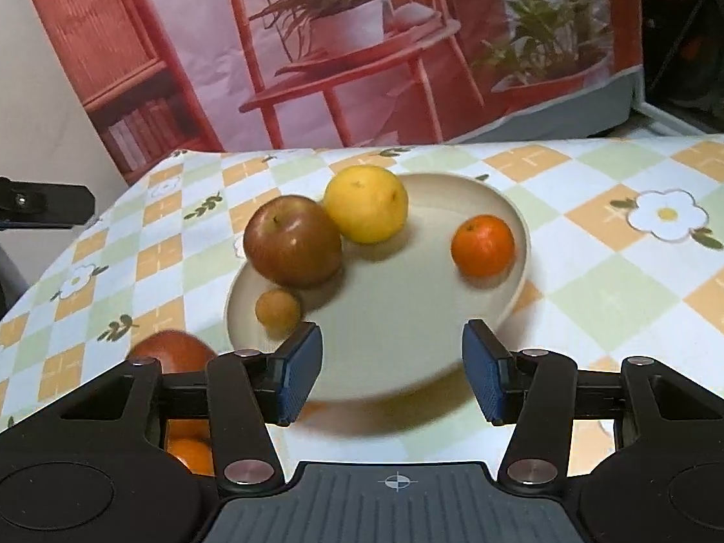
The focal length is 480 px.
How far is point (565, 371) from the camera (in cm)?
9.2
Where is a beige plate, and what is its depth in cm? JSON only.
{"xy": [398, 307], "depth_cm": 28.9}
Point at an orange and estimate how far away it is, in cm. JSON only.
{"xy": [483, 243], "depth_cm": 27.2}
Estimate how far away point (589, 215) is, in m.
0.308
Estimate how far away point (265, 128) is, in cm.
90.3
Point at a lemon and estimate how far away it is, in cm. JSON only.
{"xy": [365, 199], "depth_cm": 31.2}
